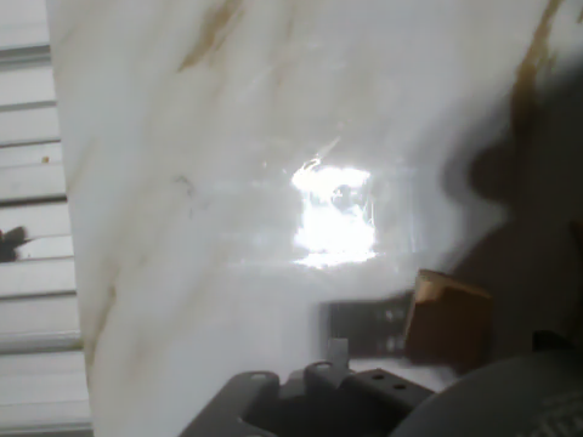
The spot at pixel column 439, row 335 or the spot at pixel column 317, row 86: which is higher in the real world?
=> spot at pixel column 439, row 335
